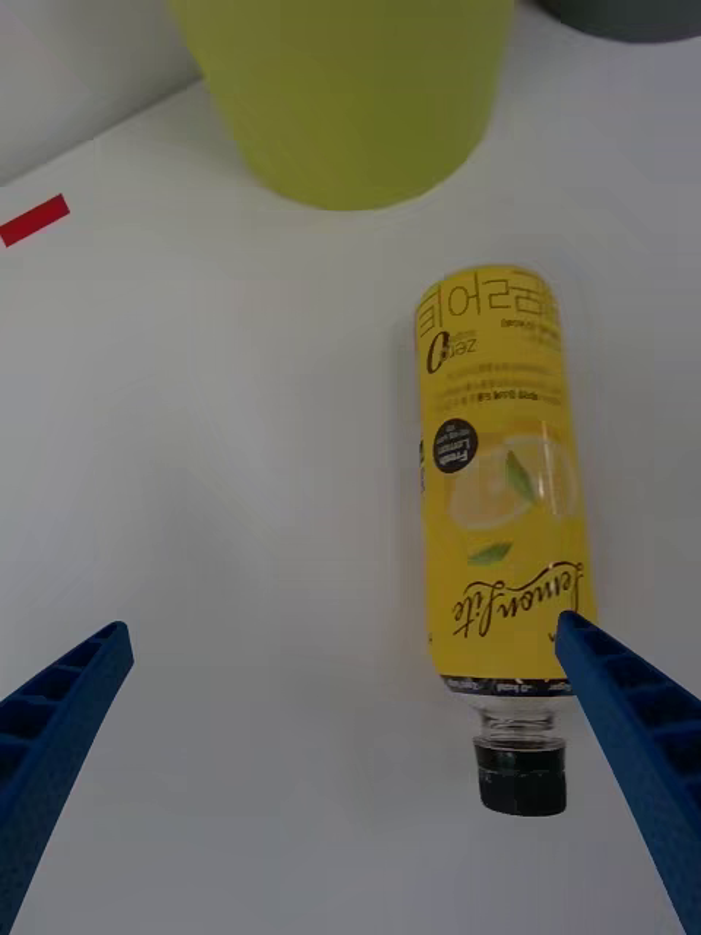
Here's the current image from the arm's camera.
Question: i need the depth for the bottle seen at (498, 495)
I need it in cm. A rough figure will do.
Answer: ~21 centimeters

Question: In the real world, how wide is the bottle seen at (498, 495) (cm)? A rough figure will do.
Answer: ~6 centimeters

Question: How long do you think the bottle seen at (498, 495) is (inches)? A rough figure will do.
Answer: ~8 inches

